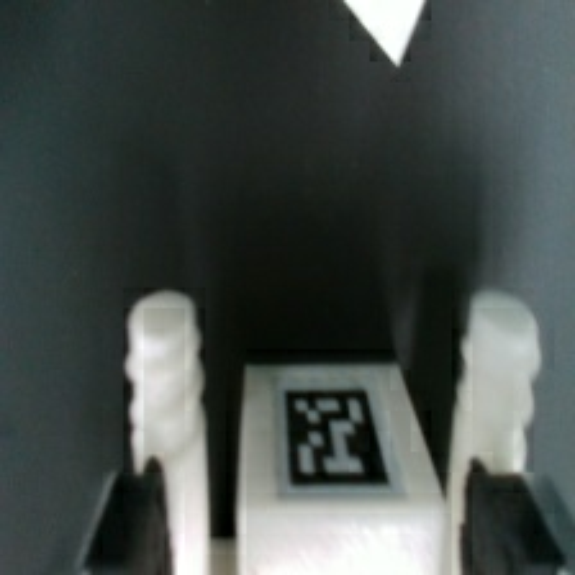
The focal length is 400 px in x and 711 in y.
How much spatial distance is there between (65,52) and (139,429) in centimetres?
4.9

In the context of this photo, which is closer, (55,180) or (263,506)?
(263,506)

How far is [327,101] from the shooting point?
0.302 feet

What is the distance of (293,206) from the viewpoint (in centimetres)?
9.7

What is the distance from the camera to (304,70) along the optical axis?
90mm

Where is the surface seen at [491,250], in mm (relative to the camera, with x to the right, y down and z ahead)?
(50, -5, 102)

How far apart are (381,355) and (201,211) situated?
0.050m

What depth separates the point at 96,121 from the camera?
0.296ft

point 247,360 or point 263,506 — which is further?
point 247,360

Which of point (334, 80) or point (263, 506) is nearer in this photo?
point (263, 506)

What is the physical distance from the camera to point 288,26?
0.289ft

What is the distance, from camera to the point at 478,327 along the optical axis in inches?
2.93

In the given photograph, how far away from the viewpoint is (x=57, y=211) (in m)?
0.094

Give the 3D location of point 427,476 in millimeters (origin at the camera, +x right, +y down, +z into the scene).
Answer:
(23, 19, 70)

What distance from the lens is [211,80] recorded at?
9.0 cm

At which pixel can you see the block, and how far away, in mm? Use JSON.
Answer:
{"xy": [322, 458], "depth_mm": 71}
